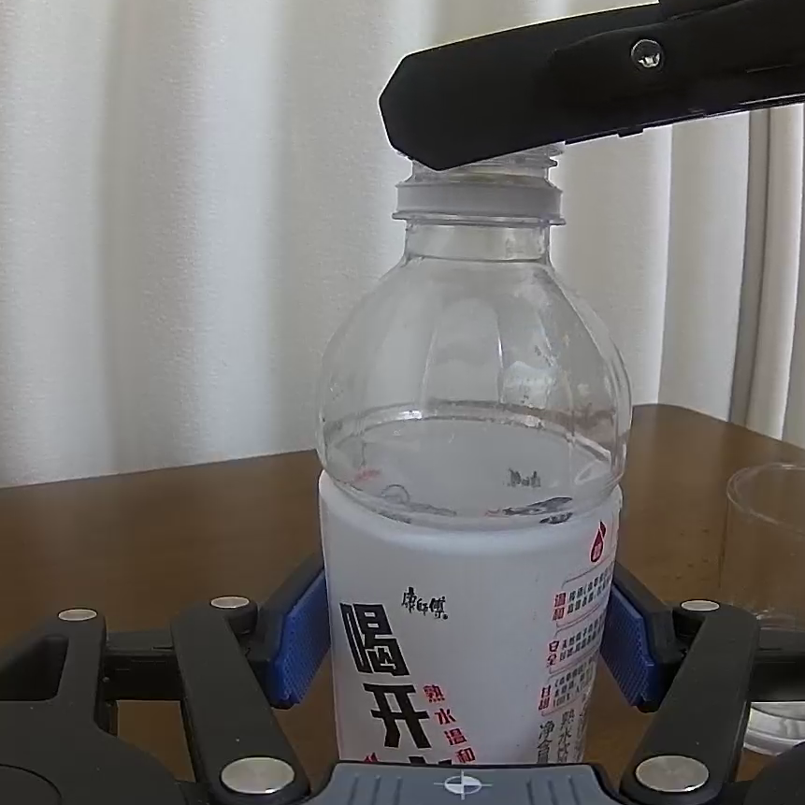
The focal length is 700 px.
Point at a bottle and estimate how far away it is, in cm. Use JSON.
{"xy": [471, 386], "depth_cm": 10.9}
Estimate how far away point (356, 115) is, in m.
0.508
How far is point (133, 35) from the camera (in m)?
0.404
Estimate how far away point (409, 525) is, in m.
0.111
